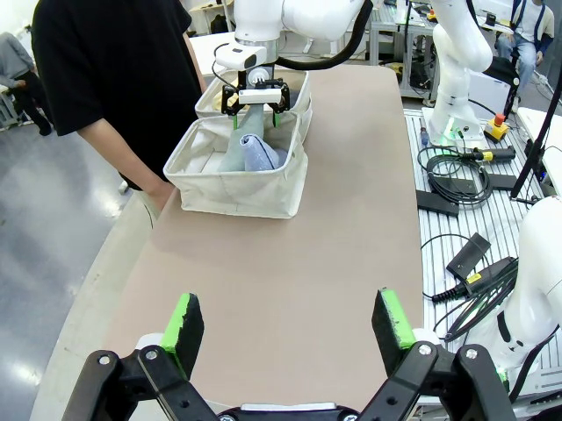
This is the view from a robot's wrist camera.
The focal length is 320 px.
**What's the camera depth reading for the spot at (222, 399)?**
Maybe 46.0 centimeters.

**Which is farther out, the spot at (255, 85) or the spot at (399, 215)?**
The spot at (399, 215) is the more distant one.

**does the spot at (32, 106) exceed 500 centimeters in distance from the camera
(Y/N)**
N

